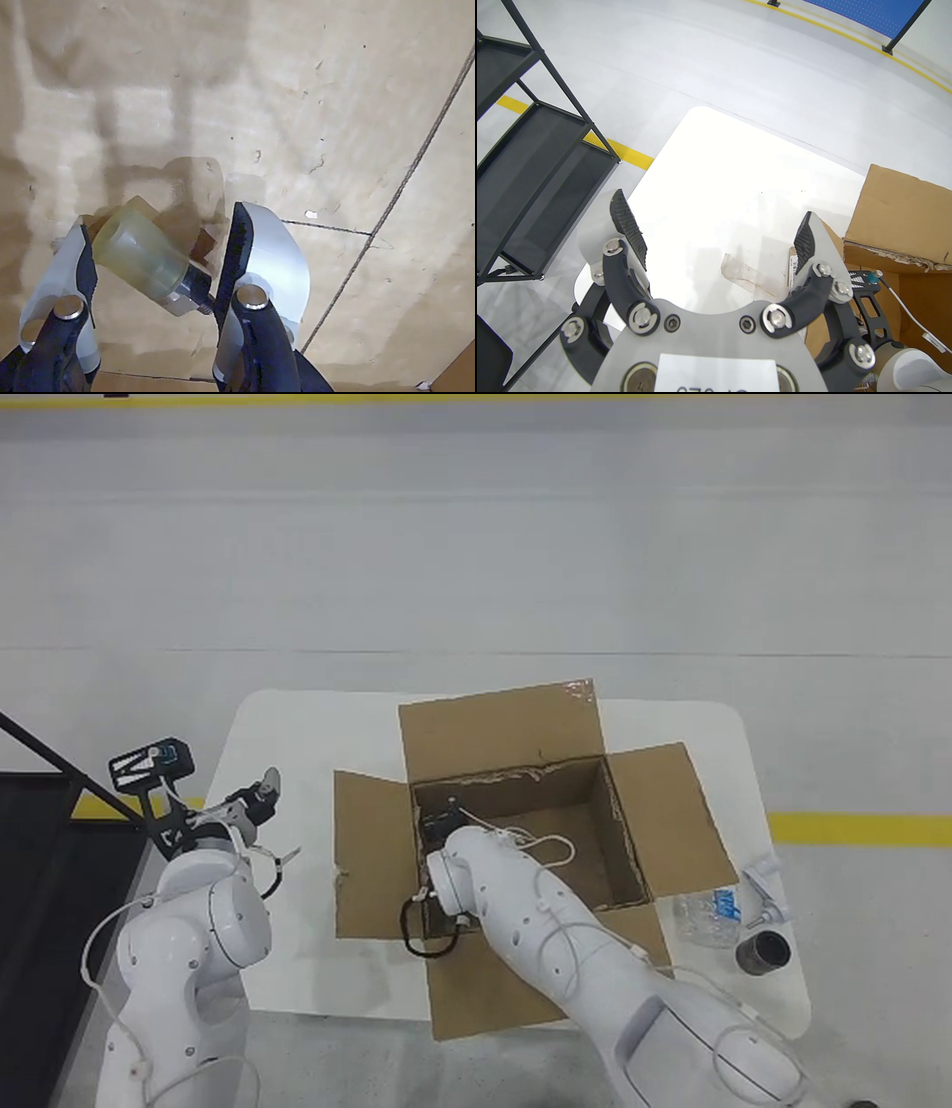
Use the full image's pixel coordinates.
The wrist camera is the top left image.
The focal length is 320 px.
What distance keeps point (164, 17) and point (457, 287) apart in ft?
0.671

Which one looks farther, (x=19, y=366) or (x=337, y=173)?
(x=337, y=173)

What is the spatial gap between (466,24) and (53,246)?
19.0cm

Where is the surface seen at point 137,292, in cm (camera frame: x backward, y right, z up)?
(-14.8, -5.1, -4.9)

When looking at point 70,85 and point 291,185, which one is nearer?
point 70,85

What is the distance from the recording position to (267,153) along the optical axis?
0.134m

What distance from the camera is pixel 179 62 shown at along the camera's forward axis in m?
0.113

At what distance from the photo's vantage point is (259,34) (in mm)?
117

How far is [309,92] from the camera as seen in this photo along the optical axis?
0.130m

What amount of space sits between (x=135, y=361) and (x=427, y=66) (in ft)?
0.646

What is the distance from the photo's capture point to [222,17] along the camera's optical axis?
11.2cm

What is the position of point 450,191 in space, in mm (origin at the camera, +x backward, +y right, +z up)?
(-164, 97, 1)

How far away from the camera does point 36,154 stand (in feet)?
0.360

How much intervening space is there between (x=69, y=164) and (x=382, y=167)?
0.131 metres

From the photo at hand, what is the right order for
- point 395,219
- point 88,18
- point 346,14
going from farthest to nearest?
point 395,219 > point 346,14 > point 88,18

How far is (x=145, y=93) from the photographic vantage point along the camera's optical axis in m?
0.114

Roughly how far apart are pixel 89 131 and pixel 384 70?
0.115 m

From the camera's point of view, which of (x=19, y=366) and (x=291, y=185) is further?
(x=291, y=185)

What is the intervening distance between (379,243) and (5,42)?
0.573 ft

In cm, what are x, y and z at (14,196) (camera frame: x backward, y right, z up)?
(-11.3, -9.0, 0.0)

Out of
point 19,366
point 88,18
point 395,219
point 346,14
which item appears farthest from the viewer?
point 395,219

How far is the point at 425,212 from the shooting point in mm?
164

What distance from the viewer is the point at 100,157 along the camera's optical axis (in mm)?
117
